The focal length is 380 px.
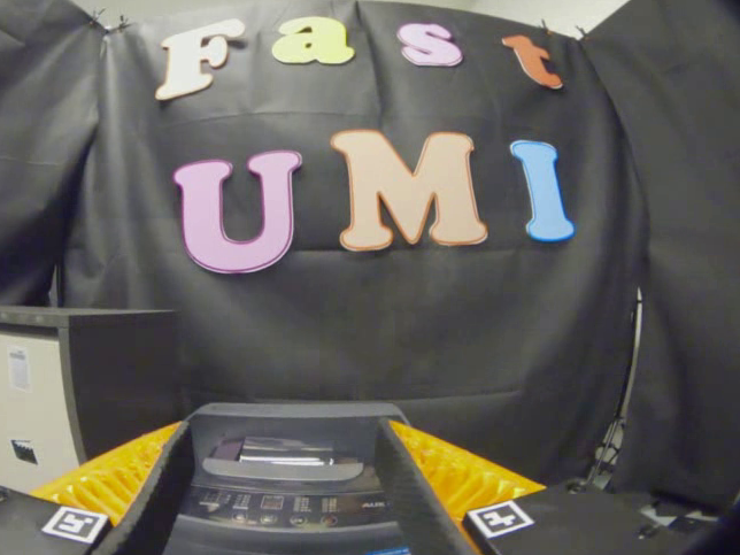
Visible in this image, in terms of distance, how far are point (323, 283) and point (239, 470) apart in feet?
1.527

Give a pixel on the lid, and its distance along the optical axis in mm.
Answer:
(283, 456), 445 mm

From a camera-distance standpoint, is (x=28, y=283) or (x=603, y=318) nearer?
(x=28, y=283)

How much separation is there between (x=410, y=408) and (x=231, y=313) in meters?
0.450

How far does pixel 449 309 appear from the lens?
0.796m

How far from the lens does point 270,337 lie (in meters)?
0.747

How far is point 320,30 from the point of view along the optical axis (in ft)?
2.772

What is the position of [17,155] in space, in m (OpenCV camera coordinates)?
(-0.740, -0.319, 0.504)

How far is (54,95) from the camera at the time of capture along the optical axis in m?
0.574

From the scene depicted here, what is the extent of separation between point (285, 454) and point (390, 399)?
347mm

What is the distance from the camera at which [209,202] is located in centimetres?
75.8

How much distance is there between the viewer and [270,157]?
2.572ft

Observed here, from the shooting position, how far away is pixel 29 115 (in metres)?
0.515

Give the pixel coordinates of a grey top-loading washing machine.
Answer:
(283,552)

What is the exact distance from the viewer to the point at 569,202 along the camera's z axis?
0.865m

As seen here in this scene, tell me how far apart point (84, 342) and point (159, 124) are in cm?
74.9

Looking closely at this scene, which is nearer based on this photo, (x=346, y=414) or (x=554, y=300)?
(x=346, y=414)

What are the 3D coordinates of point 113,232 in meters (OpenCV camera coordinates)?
(-0.568, -0.120, 0.697)
